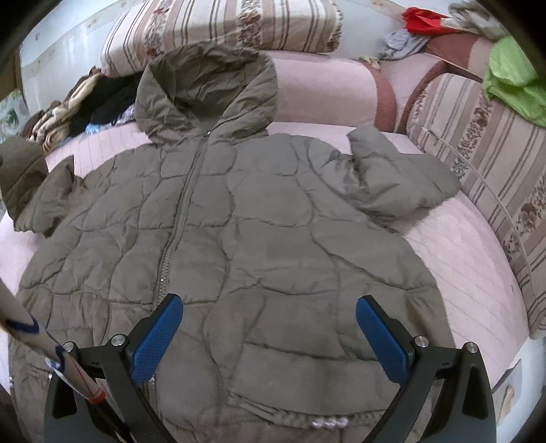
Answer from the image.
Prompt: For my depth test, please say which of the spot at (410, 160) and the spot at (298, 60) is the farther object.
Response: The spot at (298, 60)

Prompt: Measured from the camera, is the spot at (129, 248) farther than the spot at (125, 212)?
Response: Nope

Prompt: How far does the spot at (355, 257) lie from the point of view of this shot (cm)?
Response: 18.2 centimeters

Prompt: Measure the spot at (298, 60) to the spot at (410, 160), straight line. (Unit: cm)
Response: 41.2 centimeters

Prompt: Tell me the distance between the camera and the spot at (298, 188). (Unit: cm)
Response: 27.5 centimeters

